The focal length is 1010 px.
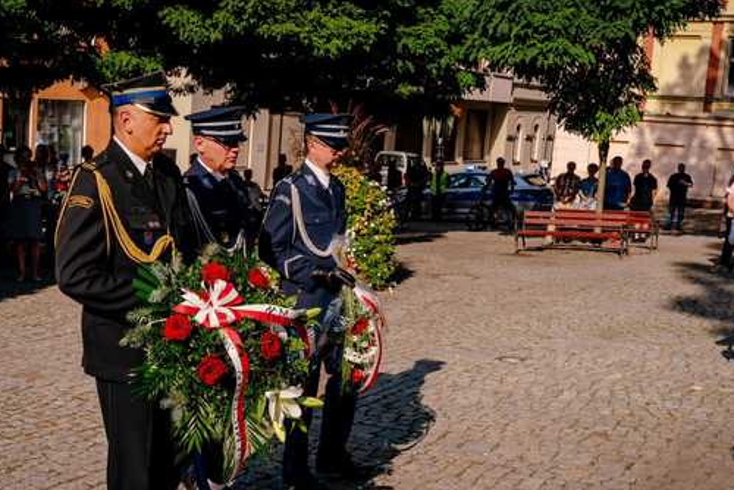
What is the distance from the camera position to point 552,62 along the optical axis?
19.3 meters

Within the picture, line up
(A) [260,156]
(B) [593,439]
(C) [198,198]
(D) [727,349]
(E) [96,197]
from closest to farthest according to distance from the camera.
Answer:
(E) [96,197], (C) [198,198], (B) [593,439], (D) [727,349], (A) [260,156]

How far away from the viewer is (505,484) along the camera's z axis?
20.2 ft

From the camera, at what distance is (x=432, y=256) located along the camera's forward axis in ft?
62.5

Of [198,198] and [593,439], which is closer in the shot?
[198,198]

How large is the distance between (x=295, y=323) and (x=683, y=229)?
87.7 feet

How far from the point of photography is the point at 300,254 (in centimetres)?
575

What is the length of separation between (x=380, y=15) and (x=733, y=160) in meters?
26.5

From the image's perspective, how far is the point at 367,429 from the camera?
7212 mm

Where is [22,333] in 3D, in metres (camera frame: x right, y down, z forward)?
(-3.50, 0.90, 10.21)

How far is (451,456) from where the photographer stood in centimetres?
666

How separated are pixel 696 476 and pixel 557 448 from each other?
0.93 meters

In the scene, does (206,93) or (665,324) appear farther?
(206,93)

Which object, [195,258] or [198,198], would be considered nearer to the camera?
[195,258]

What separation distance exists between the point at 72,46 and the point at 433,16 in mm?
7197

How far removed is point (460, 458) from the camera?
664 centimetres

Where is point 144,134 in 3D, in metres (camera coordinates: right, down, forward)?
(-0.97, -0.49, 4.42)

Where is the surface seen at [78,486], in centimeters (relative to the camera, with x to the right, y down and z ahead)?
(-166, 139, 578)

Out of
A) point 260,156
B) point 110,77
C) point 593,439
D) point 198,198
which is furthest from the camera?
point 260,156

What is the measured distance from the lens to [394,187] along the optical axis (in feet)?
89.2

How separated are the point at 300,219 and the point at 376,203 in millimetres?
8606

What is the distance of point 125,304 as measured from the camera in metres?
4.17

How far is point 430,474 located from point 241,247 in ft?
7.07
